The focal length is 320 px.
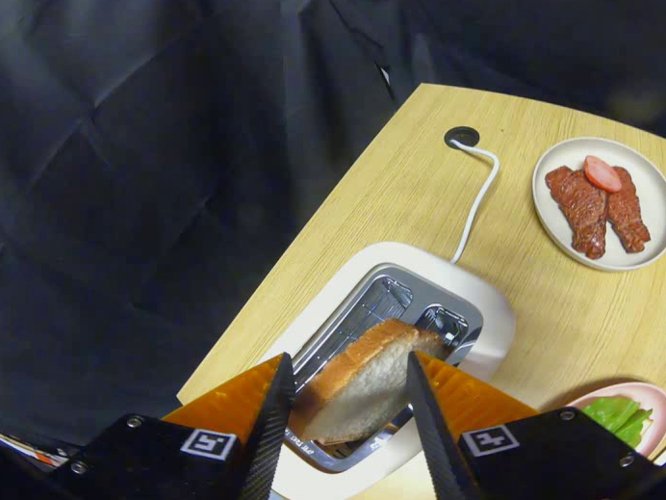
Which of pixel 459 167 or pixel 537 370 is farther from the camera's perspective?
pixel 459 167

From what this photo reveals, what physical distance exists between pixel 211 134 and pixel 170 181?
16.7 centimetres

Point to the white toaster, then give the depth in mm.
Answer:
[486, 304], 161 mm

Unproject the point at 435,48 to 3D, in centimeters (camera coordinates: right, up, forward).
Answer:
(26.6, 60.7, 64.1)

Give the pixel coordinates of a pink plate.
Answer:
(654, 406)

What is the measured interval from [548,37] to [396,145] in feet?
1.382

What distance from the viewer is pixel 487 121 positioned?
1.428 ft

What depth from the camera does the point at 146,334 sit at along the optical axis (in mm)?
743

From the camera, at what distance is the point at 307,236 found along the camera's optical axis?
0.492 meters

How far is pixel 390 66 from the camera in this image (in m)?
0.739

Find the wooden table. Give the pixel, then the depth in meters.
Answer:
(573, 324), 0.258 meters

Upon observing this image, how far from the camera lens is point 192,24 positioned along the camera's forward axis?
0.495 metres

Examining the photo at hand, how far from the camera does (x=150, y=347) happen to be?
0.759 m

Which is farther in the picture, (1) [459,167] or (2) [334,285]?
(1) [459,167]

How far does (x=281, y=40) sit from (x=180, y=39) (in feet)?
0.856

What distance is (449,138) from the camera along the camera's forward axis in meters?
0.451

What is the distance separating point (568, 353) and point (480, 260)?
0.166 m

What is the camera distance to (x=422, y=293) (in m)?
0.183

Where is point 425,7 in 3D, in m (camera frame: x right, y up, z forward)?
(0.213, 0.660, 0.510)
